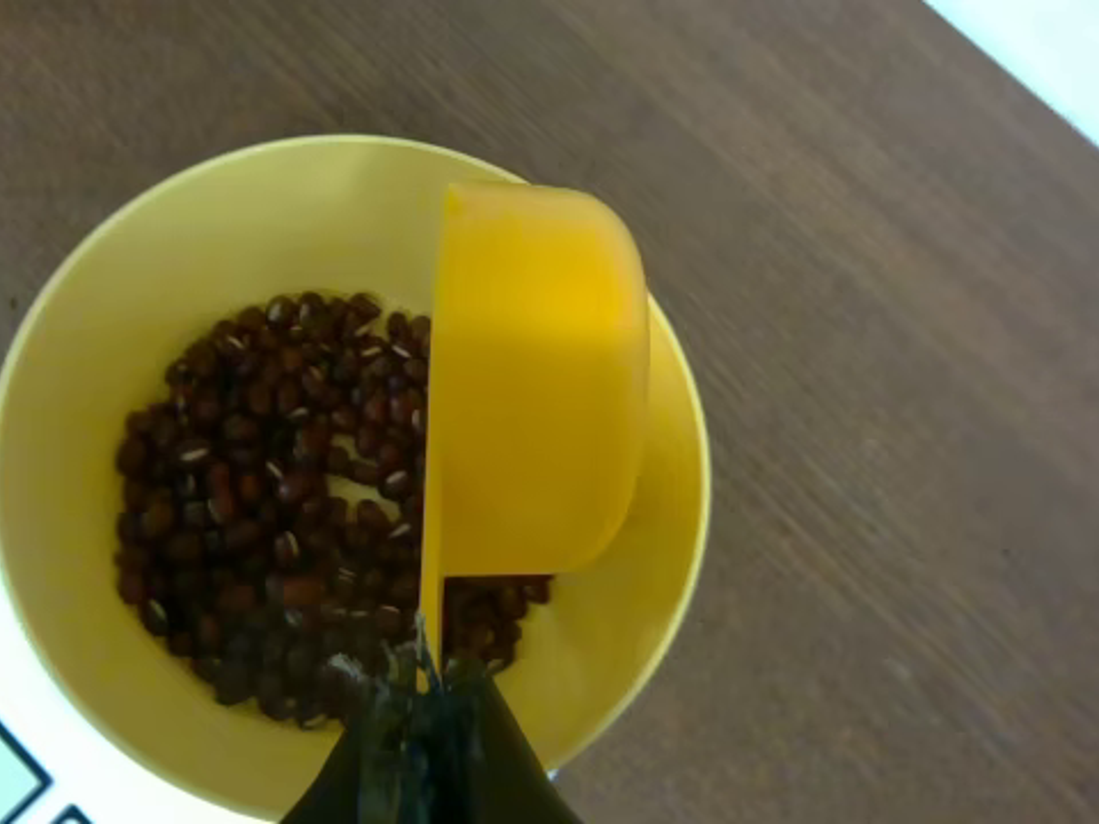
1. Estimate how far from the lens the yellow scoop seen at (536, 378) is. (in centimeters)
10.9
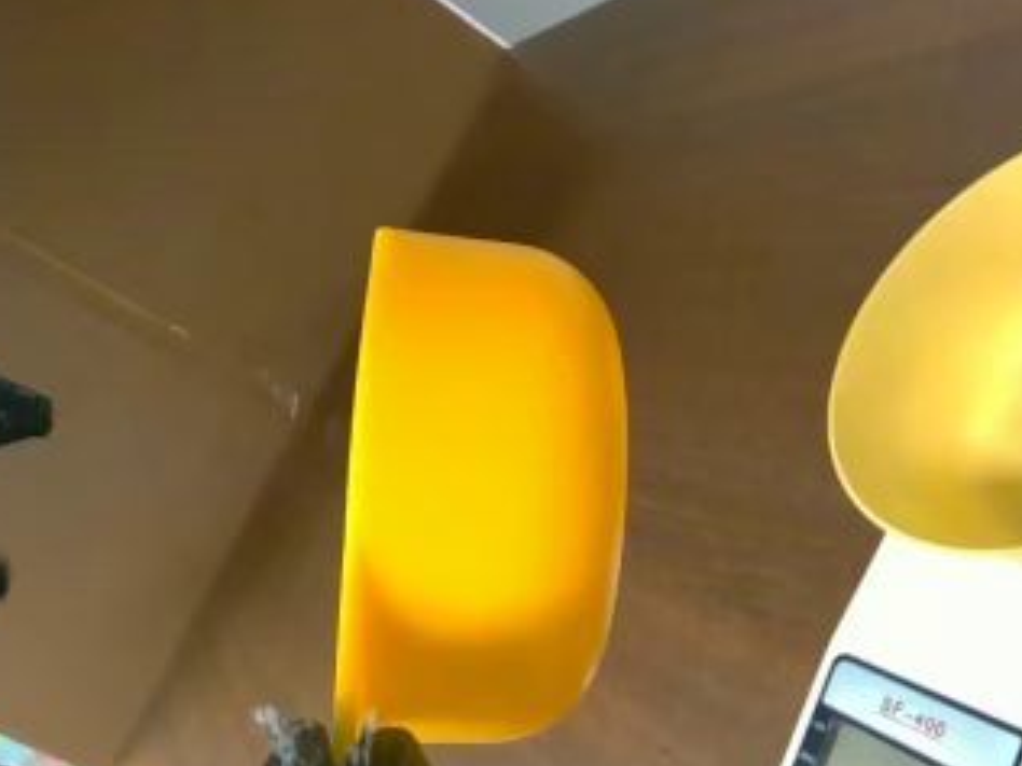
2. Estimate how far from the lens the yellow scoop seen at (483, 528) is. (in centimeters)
10.5
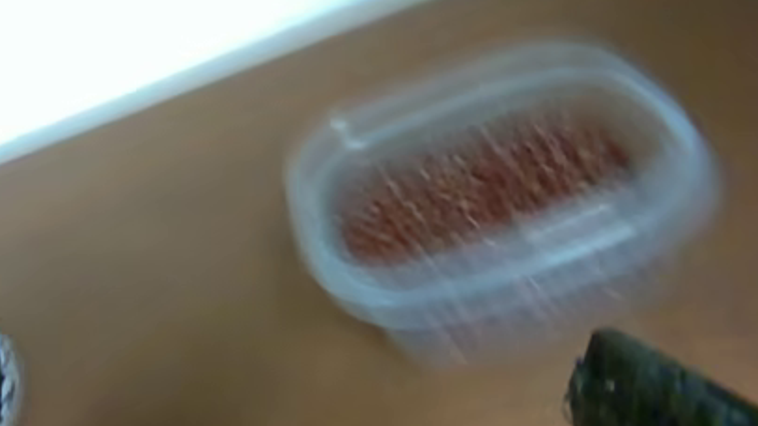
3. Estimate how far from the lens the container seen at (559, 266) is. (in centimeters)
21.1
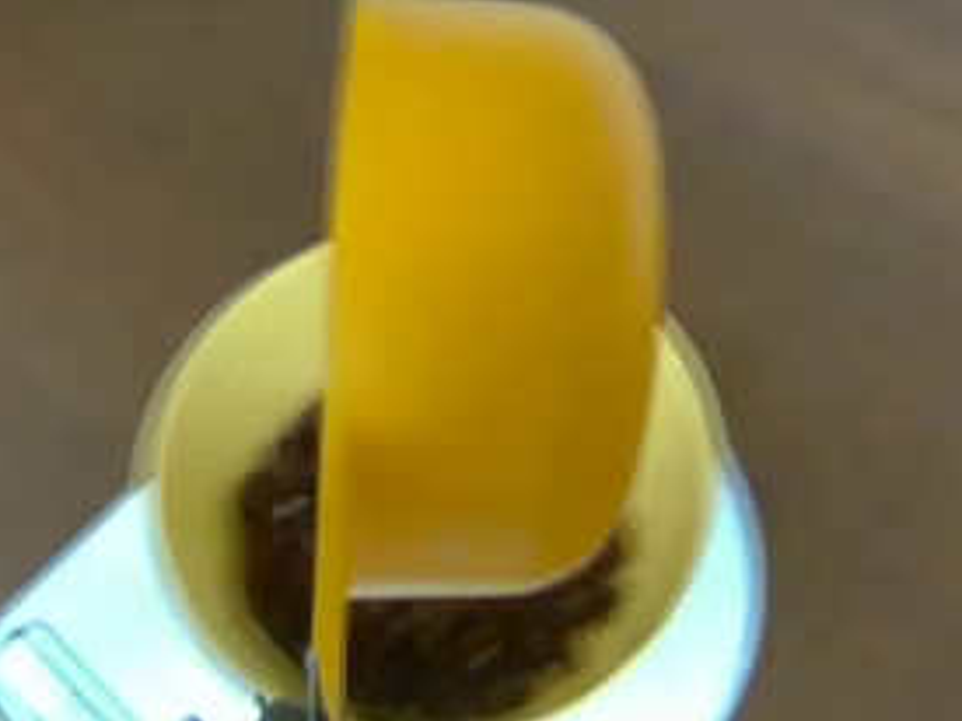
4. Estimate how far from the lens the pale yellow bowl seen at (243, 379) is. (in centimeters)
26.8
